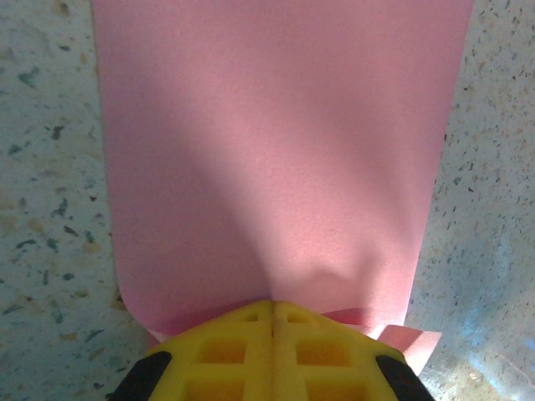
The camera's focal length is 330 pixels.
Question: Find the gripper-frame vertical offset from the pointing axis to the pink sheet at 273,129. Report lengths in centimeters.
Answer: The gripper should go 5cm up.

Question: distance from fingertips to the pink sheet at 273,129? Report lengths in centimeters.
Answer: 5cm away.

